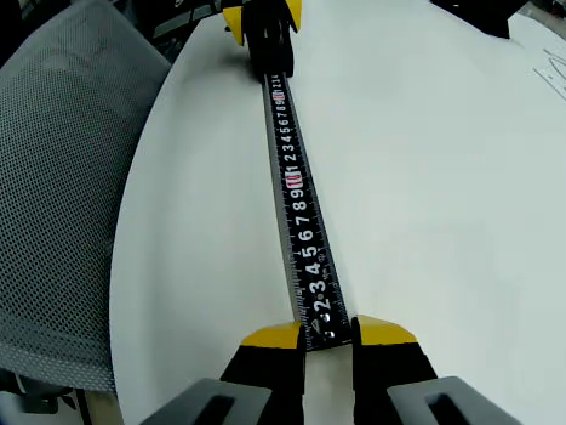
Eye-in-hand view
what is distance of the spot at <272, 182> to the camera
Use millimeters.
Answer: Around 180 mm.
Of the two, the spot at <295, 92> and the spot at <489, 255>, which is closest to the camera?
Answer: That would be the spot at <489, 255>.
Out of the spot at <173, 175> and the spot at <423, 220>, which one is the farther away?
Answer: The spot at <173, 175>, it's more distant.
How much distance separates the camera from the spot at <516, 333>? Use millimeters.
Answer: It's about 94 mm away.
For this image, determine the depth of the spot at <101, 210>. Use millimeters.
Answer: Its depth is about 205 mm.
